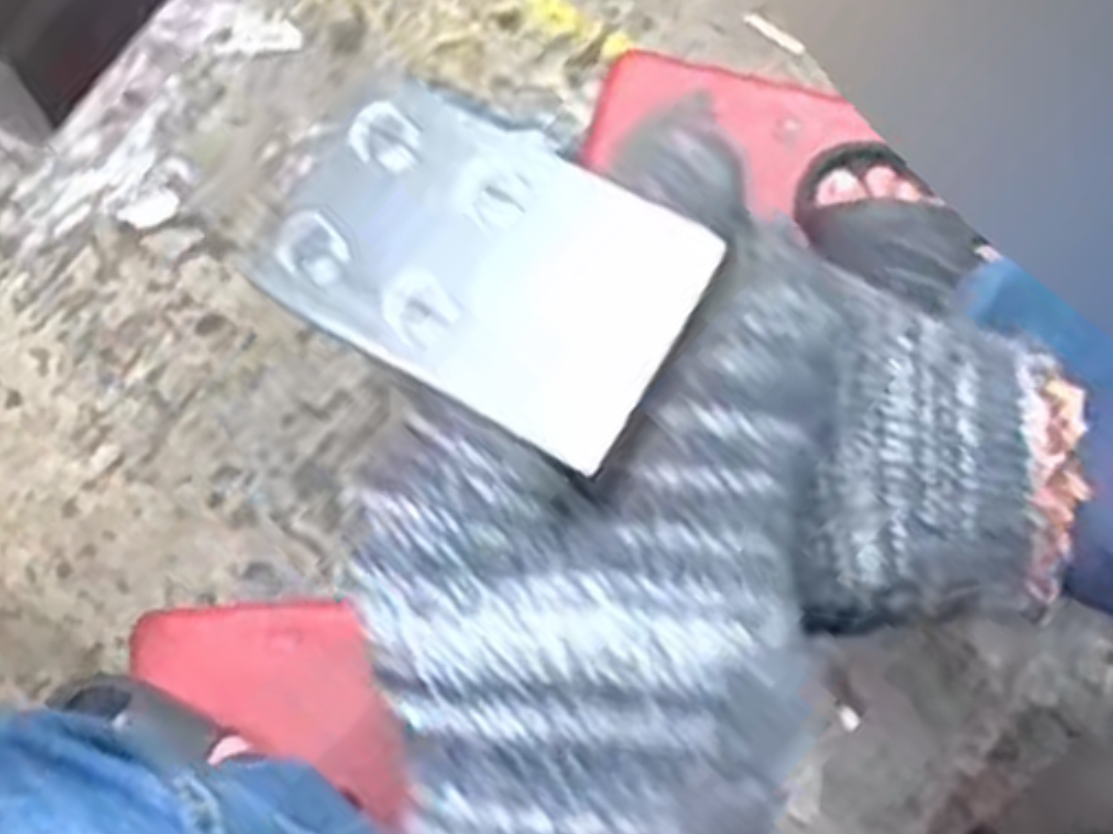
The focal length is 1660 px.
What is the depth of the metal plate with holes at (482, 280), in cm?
31.0
